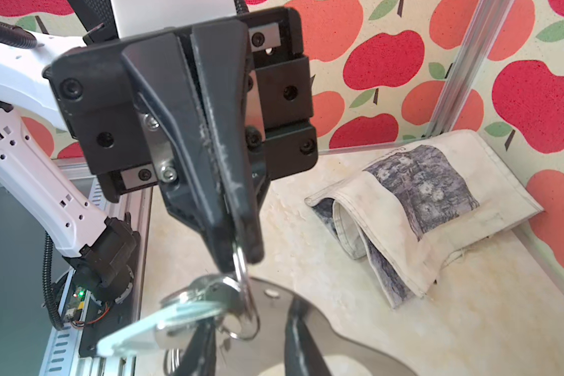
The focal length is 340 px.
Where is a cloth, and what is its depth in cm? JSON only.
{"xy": [440, 193], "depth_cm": 62.5}
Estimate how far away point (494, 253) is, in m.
0.622
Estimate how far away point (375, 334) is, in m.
0.526
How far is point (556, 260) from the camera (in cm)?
60.7
